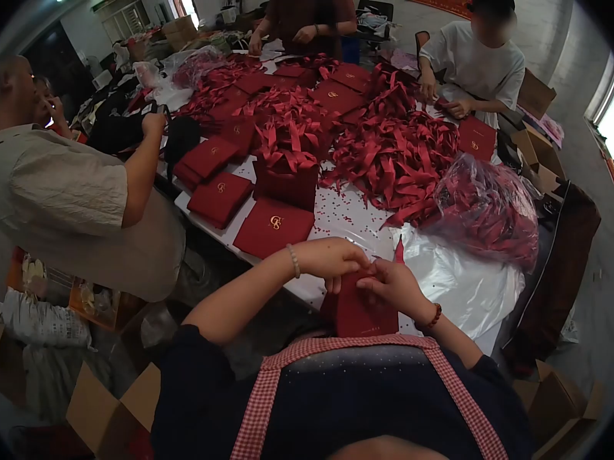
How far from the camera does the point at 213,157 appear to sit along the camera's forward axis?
0.623 m

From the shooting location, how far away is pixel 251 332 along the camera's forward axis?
108.6 cm

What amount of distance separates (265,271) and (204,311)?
10.5 centimetres

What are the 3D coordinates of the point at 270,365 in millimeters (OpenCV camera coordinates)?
(-41, 154, 234)

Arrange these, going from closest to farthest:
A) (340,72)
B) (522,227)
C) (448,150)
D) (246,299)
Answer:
(246,299) < (522,227) < (448,150) < (340,72)

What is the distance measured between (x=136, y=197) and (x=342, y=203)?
18.68 inches

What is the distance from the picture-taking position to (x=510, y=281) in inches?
17.50

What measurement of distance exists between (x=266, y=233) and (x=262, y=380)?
34.8 cm

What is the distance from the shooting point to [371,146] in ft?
1.944

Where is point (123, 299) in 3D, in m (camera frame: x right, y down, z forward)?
(-1.074, 0.406, 1.023)

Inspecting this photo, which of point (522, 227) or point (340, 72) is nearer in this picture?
point (522, 227)

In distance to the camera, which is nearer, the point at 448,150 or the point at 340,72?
the point at 448,150

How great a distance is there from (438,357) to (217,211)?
1.810 feet

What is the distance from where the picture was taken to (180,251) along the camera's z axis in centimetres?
61.6

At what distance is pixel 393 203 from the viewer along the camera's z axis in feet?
1.892

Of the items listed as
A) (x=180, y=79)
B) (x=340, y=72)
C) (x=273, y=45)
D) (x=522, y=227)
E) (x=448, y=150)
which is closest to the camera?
(x=522, y=227)

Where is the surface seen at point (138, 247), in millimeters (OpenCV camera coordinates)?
(-466, 46, 527)

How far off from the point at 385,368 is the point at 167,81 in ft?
4.905

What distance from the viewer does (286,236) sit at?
52.2 cm

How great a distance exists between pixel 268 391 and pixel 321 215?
0.448 metres

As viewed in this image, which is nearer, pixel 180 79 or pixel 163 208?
pixel 163 208

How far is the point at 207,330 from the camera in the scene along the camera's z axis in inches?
11.27

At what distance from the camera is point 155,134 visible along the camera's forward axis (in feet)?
1.387
